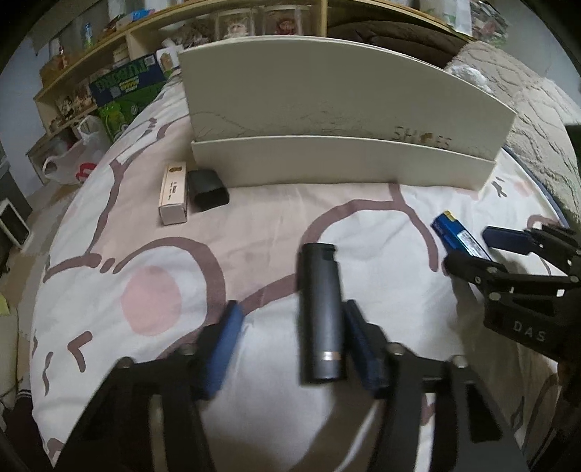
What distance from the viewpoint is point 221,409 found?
79 millimetres

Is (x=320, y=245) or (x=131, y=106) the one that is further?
(x=131, y=106)

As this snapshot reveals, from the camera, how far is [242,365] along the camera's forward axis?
0.10 meters

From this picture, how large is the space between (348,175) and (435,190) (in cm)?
9.2

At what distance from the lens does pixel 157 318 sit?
0.11 m

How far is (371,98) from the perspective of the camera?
0.422 ft

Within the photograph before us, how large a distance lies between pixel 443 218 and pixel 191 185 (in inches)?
7.64

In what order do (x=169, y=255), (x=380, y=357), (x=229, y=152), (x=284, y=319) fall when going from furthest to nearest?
1. (x=229, y=152)
2. (x=169, y=255)
3. (x=284, y=319)
4. (x=380, y=357)

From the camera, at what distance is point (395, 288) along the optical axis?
12.1 centimetres

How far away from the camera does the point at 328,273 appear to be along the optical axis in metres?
0.12

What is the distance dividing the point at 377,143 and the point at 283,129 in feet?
0.24

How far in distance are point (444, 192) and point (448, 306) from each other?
0.405ft

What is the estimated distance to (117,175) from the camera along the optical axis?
7.48 inches

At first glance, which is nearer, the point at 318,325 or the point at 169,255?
the point at 318,325

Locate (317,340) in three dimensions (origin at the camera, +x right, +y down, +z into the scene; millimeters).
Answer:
(13, 48, 96)

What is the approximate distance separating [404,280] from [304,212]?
0.08m

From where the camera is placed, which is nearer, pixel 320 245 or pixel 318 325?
pixel 318 325

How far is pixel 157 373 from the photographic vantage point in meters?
0.06

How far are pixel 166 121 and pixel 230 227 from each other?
0.26 m

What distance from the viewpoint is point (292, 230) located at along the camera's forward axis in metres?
0.15

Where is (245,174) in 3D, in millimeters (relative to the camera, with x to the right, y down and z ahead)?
(-35, -49, 171)

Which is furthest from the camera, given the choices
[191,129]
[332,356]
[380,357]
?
[191,129]

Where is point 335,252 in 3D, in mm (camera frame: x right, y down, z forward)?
(26, 10, 129)
